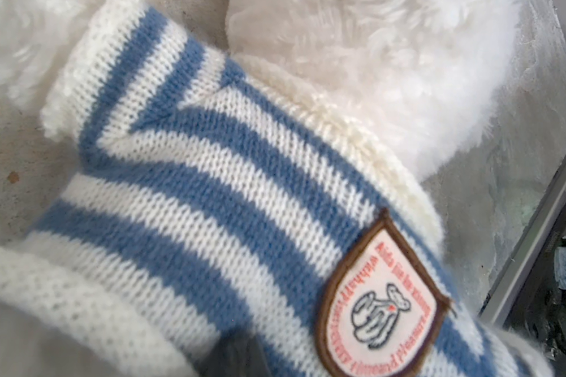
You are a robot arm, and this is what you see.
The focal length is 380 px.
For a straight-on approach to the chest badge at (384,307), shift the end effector 0.038 metres to the right and 0.010 metres up.
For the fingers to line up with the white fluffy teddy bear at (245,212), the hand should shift 0.003 metres to the right.
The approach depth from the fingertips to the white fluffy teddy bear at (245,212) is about 0.013 metres.
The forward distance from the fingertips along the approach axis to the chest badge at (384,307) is 0.006 metres.
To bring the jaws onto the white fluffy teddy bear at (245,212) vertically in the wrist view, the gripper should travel 0.032 metres up.
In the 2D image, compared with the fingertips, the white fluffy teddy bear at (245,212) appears higher.
